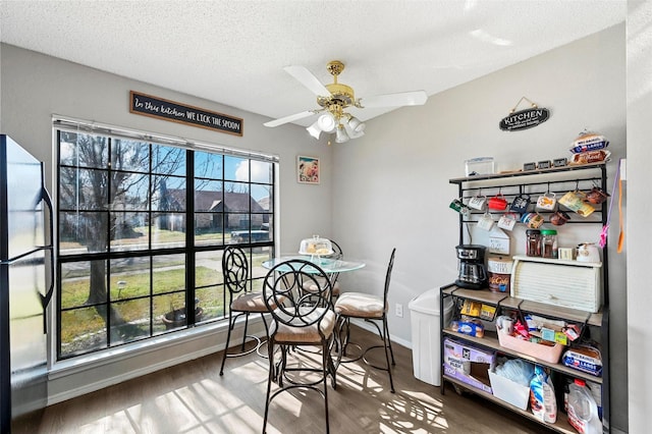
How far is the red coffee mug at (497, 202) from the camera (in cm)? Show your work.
Opposite edges: (487, 203), (508, 203)
True span: about 16.1 cm
Span in pixels = 508 - 487 = 21 px
Focal length: about 280 px
Depth = focal length * true span / span in pixels = 280 * 16.1 / 21 = 214.7 cm
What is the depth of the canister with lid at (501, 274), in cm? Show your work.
Opposite edges: (500, 255), (500, 292)
True span: about 26.8 cm
Span in pixels = 292 - 255 = 37 px
Depth = focal length * true span / span in pixels = 280 * 26.8 / 37 = 202.8 cm
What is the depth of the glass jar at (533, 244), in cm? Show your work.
Opposite edges: (533, 229), (533, 256)
True span: about 19.6 cm
Span in pixels = 256 - 229 = 27 px
Depth = focal length * true span / span in pixels = 280 * 19.6 / 27 = 203.3 cm
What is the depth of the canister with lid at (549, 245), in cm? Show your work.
Opposite edges: (549, 229), (550, 258)
True span: about 20.1 cm
Span in pixels = sqrt((550 - 549)^2 + (258 - 229)^2) = 29 px
Depth = focal length * true span / span in pixels = 280 * 20.1 / 29 = 194.1 cm
